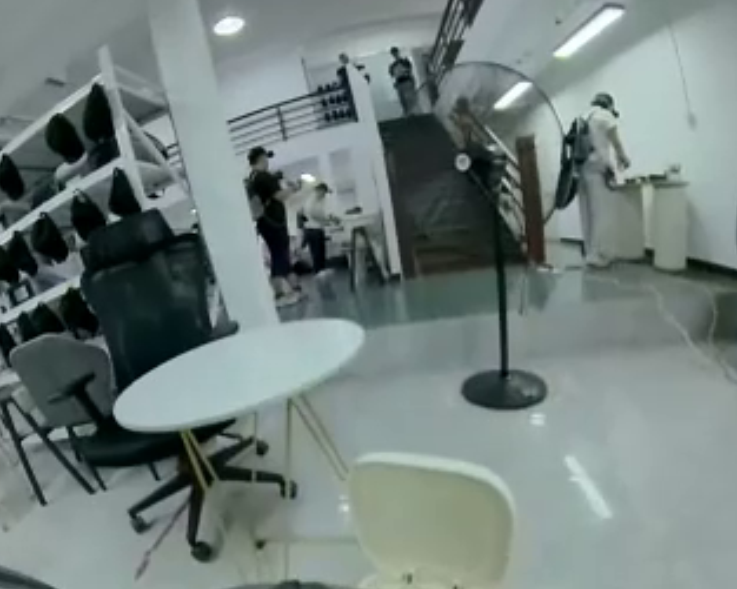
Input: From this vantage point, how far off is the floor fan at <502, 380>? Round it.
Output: Roughly 1.8 m.
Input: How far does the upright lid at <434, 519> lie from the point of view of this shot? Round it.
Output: Roughly 0.3 m.
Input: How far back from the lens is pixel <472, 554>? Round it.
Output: Roughly 0.3 m.
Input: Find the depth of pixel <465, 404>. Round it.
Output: Roughly 1.7 m.
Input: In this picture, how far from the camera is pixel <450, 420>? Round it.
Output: Roughly 1.5 m.
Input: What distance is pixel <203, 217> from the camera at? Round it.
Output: Roughly 1.9 m.
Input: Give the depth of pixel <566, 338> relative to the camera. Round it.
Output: Roughly 2.1 m.
